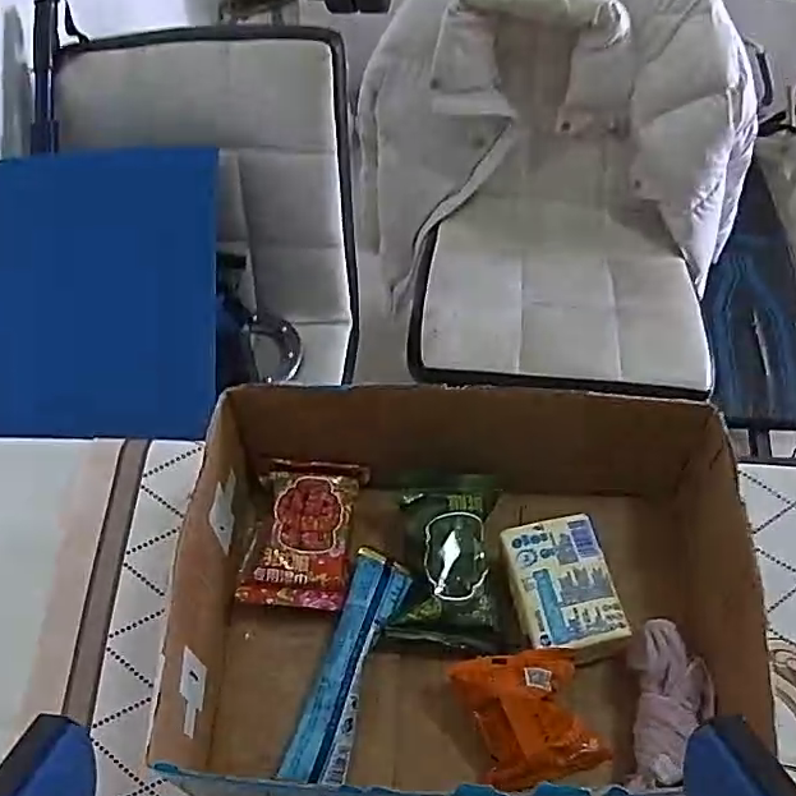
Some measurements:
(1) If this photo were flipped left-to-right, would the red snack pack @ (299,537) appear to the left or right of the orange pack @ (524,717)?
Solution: right
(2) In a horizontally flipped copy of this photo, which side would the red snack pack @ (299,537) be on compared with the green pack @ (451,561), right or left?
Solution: right
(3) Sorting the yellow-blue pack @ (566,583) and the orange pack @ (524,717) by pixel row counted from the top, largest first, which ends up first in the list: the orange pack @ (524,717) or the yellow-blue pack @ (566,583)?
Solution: the orange pack
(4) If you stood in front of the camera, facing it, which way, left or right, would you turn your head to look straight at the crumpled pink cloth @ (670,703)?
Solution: left
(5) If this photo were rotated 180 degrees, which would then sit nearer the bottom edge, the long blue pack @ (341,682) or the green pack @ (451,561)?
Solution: the green pack
